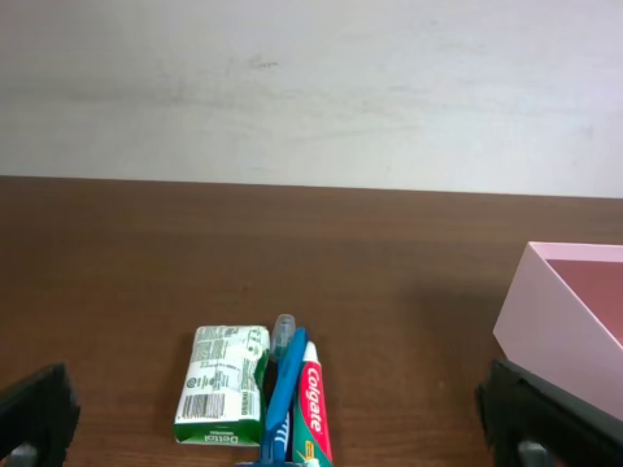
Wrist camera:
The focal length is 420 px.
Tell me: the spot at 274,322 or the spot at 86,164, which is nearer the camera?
the spot at 274,322

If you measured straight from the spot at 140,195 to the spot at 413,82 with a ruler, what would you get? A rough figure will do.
0.40 m

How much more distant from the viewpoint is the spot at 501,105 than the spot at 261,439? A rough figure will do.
0.33 m

